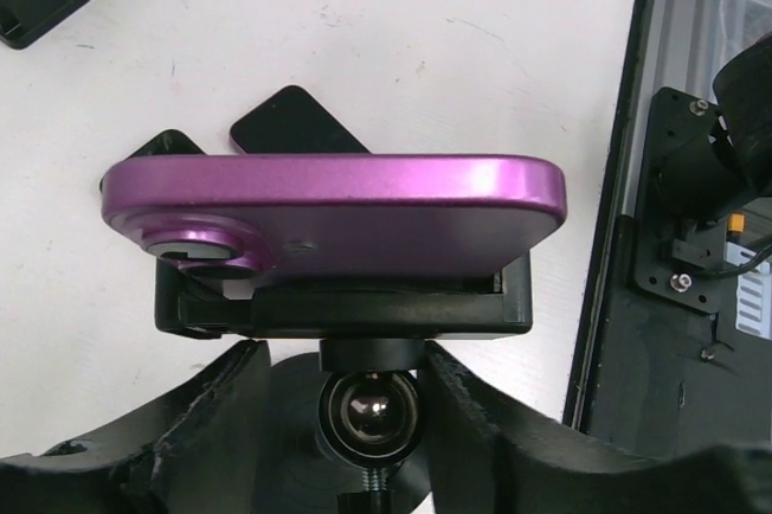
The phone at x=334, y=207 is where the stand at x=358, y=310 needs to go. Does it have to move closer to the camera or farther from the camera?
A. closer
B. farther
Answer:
A.
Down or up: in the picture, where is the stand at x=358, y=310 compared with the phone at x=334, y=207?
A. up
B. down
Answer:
B.
